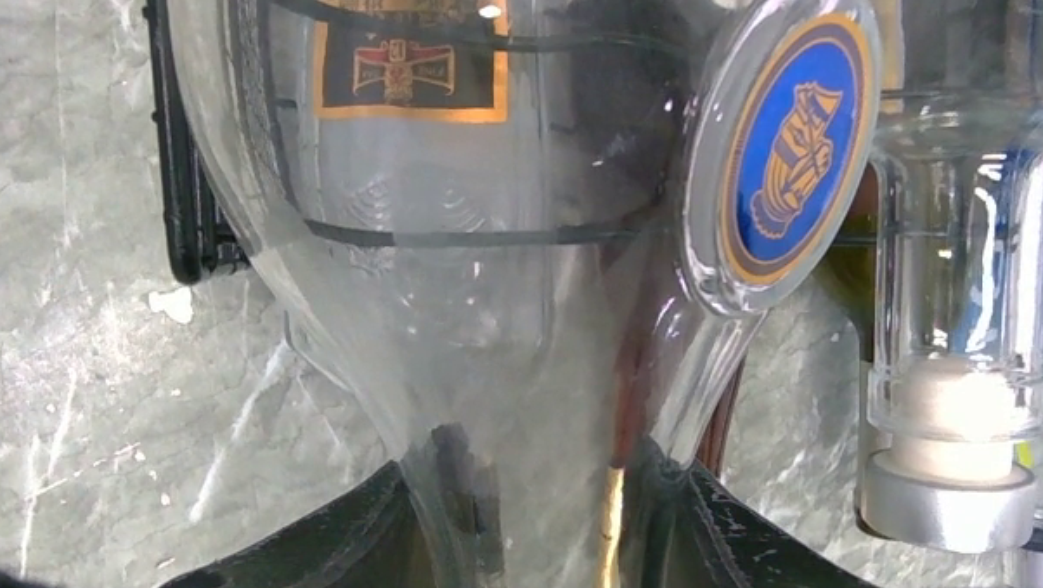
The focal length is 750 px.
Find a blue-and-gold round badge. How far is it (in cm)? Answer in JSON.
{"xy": [792, 176], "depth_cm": 8.2}
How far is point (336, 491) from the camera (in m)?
0.26
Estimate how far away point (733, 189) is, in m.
0.08
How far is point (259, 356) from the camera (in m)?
0.24
